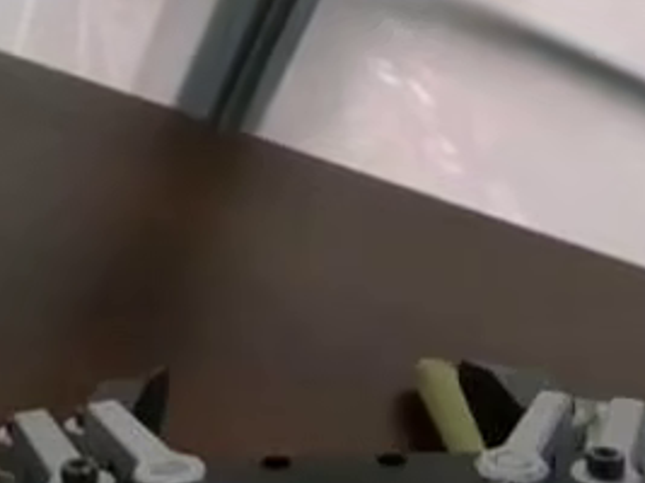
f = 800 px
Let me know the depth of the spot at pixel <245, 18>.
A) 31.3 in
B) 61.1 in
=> A)
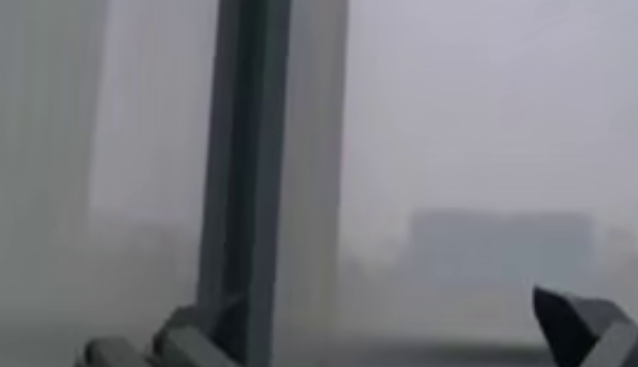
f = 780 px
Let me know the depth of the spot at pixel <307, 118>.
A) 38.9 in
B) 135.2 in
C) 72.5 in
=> A)
